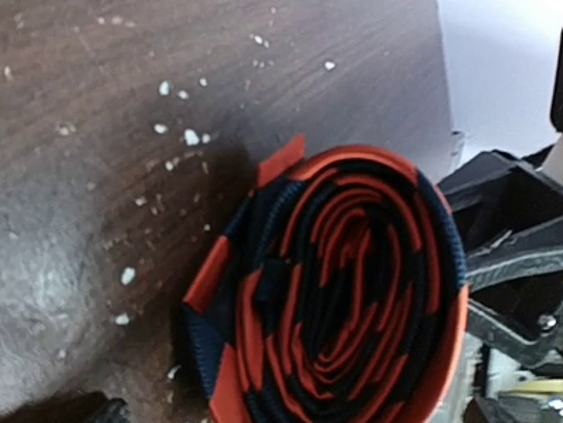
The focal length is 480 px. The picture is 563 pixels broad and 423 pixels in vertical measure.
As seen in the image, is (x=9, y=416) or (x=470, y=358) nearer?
(x=9, y=416)

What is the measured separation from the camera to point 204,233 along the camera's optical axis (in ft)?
0.42

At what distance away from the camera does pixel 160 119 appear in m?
0.11

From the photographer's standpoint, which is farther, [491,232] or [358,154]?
[491,232]

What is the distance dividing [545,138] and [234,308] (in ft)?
1.87

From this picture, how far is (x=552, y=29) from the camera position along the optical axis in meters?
0.49

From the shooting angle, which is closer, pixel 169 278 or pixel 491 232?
pixel 169 278

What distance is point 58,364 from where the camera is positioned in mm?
85

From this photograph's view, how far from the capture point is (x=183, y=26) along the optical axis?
0.12m

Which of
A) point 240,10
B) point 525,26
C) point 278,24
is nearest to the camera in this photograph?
point 240,10

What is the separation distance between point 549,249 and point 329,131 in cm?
10.3

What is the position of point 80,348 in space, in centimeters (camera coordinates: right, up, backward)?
(-4.1, -2.9, -9.0)

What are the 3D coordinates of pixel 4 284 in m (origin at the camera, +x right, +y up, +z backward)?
(-0.049, -0.014, -0.075)

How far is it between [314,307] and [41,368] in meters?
0.08

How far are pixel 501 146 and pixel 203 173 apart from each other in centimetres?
55.9

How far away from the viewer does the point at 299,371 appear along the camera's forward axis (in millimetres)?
126

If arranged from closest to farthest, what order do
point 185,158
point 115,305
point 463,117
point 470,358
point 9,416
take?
point 9,416 → point 115,305 → point 185,158 → point 463,117 → point 470,358

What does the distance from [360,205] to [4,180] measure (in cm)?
9.0

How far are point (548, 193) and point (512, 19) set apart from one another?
0.43 meters

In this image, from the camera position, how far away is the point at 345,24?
0.729 ft

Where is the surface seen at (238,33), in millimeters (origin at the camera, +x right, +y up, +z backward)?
(-13, 55, -141)

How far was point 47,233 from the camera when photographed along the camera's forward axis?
0.08 m

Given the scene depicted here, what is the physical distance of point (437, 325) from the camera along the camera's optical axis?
105 mm
